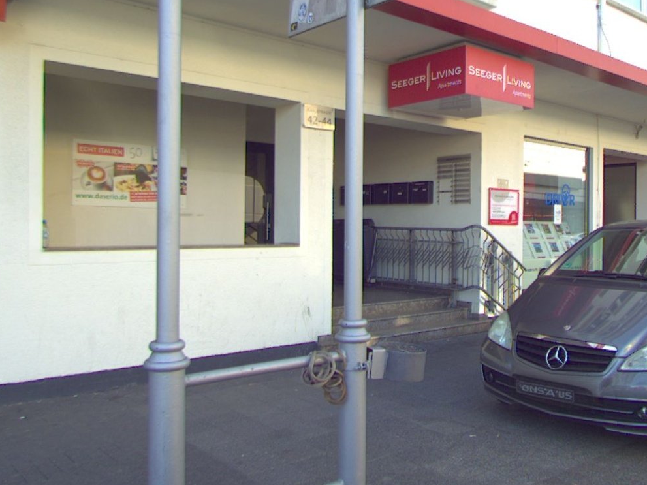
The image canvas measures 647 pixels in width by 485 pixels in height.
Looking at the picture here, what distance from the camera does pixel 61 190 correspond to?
7566mm

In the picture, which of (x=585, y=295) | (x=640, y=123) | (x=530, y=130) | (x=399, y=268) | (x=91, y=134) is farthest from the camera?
(x=640, y=123)

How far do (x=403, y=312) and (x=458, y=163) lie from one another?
2.35 meters

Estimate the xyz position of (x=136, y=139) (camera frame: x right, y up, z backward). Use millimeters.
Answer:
(-2227, 1196, -8040)

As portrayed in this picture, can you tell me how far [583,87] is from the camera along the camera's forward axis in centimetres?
896

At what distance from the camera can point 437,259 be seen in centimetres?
941

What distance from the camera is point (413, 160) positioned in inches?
392

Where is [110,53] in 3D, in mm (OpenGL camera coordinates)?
(-1838, 1584, -5802)

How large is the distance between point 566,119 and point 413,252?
10.8ft

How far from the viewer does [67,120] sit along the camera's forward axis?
758 cm

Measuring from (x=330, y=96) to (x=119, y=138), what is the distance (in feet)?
8.55

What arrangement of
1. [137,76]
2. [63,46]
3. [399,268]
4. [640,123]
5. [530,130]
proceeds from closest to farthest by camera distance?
1. [63,46]
2. [137,76]
3. [530,130]
4. [399,268]
5. [640,123]

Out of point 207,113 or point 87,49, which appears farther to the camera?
point 207,113

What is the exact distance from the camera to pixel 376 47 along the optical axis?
2.73 meters

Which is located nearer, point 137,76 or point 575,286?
point 575,286

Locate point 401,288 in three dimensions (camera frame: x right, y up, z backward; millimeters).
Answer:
(1207, -672, -9903)

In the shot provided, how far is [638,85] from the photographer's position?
28.3ft

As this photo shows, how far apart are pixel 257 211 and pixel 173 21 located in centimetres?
690

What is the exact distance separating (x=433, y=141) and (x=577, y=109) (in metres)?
2.68

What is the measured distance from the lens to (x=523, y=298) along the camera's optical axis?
516 centimetres

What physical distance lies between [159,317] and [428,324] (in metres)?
3.60

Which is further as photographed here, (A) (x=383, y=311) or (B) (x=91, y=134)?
(A) (x=383, y=311)

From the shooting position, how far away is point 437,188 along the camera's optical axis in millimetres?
9548
